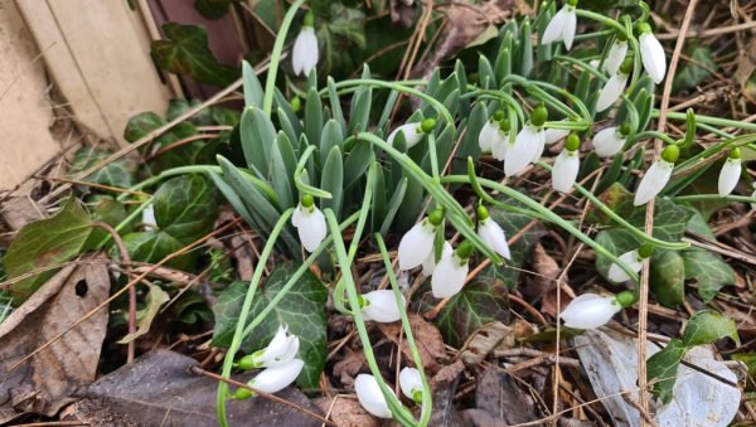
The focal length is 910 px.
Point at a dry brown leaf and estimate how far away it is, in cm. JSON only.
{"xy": [421, 339], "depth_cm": 34.5}
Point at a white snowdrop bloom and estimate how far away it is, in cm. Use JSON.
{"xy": [590, 311], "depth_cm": 32.3}
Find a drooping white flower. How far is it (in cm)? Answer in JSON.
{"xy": [305, 48], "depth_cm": 38.7}
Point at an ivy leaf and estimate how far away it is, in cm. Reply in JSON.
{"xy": [284, 314], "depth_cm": 33.9}
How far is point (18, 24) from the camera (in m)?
0.39
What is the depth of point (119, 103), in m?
0.43
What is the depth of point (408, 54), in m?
0.43
